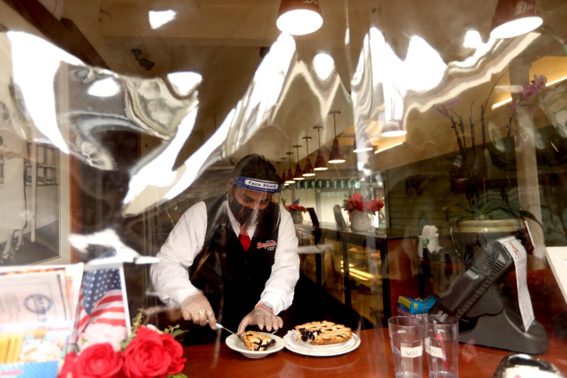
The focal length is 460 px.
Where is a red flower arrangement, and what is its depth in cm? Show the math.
Pixel: (361, 204)
Endpoints: (342, 202), (383, 206)
Size in pixels = √((383 - 342)² + (206 - 202)²) = 41 px
Physical size ≈ 28.6 cm
Distance from the camera = focal length · physical size / size in pixels = 460 · 28.6 / 41 = 320.9 cm
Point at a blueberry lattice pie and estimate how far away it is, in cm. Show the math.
Pixel: (323, 333)
Endpoints: (297, 332), (352, 334)
Size in pixels = √((352 - 297)² + (334 - 332)²) = 55 px
Physical size ≈ 17.7 cm
Distance from the camera = focal length · physical size / size in pixels = 460 · 17.7 / 55 = 148.0 cm
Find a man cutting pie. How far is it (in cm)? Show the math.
Pixel: (232, 254)
Endpoints: (191, 336), (271, 164)
Size in pixels = √((271 - 191)² + (336 - 164)²) = 190 px
Physical size ≈ 87.9 cm
Distance from the camera = focal length · physical size / size in pixels = 460 · 87.9 / 190 = 212.8 cm
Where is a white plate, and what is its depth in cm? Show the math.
Pixel: (319, 348)
Endpoints: (285, 344), (357, 347)
Size in pixels = √((357 - 285)² + (347 - 344)²) = 72 px
Physical size ≈ 22.4 cm
Distance from the camera = focal length · physical size / size in pixels = 460 · 22.4 / 72 = 143.1 cm
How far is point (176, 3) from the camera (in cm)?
220.2
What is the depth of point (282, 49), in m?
2.609
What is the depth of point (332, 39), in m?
2.613
